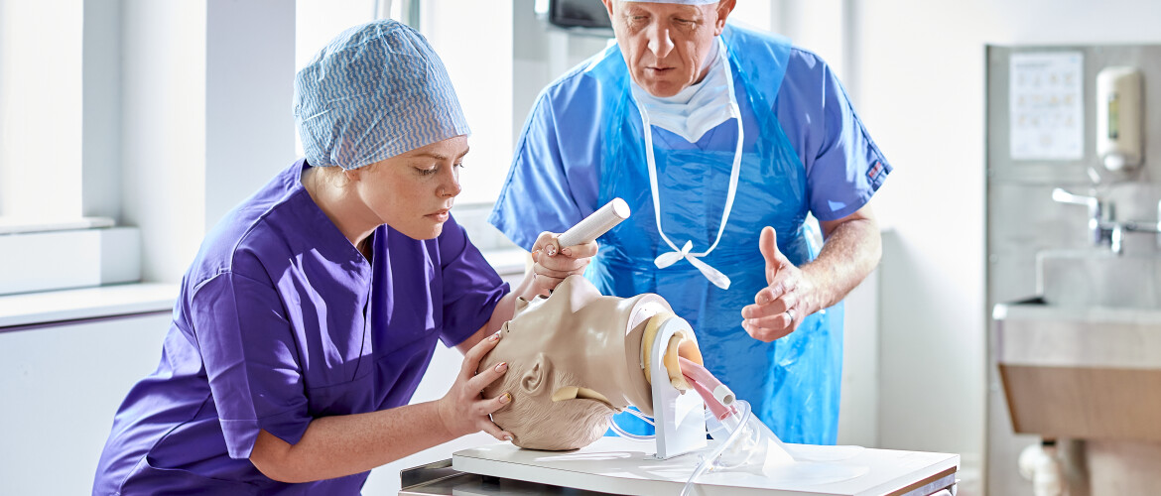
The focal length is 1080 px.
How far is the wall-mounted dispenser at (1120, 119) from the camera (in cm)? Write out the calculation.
Opposite edges: (1120, 66), (1120, 172)
Real size ≈ 33.1 cm
Size in pixels = 172 - 66 = 106 px
Distance = focal length · real size / size in pixels = 1080 · 33.1 / 106 = 337.2 cm
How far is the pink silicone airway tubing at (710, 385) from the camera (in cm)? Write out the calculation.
Opposite edges: (682, 357), (730, 417)
Real size ≈ 9.0 cm
Size in pixels = √((730 - 682)² + (417 - 357)²) = 77 px
Distance = focal length · real size / size in pixels = 1080 · 9.0 / 77 = 126.2 cm
